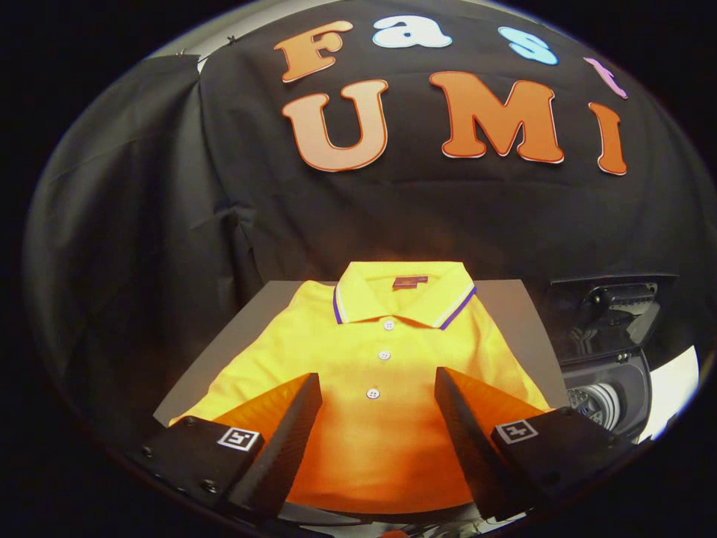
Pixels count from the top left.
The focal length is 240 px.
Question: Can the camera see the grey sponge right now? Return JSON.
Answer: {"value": false}

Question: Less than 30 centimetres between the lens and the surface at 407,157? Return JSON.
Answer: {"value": false}

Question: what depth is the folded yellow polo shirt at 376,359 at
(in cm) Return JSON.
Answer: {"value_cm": 20.0}

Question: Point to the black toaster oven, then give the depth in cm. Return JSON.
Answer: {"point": null, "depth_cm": null}

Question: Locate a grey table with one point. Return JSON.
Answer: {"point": [526, 314]}

